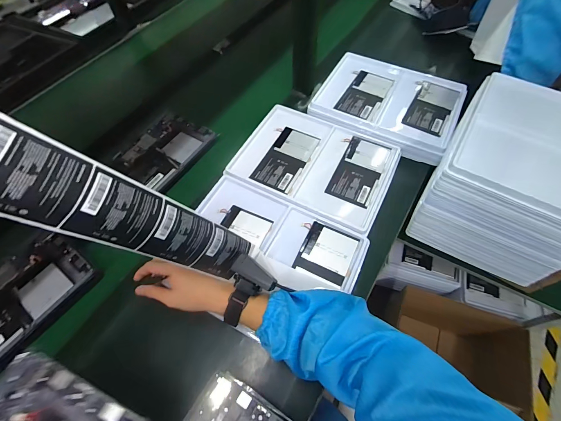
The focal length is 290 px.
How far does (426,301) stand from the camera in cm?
115.4

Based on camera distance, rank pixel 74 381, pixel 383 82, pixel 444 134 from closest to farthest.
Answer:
pixel 74 381, pixel 444 134, pixel 383 82

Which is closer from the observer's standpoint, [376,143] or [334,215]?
[334,215]

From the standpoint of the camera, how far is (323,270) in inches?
19.95

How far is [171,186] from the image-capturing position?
624 millimetres

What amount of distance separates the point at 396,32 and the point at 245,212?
0.80 metres

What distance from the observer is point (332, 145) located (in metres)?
0.65

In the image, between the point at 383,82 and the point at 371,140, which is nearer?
the point at 371,140

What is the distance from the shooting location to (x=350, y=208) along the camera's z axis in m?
0.57

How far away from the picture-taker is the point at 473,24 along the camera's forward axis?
0.80m

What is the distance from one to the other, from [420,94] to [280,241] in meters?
0.50

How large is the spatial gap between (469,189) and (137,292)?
0.57m

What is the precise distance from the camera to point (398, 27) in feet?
2.99

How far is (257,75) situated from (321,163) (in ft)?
1.08

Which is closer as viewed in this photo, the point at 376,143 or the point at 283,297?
the point at 283,297

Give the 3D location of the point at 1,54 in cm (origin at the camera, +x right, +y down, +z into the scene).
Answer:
(-84.4, -47.1, 86.7)

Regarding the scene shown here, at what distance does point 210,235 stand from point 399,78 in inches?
25.04

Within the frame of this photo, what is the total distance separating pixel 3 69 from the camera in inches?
34.70

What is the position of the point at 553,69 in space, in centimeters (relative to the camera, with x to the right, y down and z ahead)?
(65.3, -33.9, 68.6)

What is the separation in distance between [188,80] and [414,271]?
95.3 cm

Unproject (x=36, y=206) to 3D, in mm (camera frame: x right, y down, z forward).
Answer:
(-222, -3, 260)

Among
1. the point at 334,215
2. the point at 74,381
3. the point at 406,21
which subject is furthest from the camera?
the point at 406,21
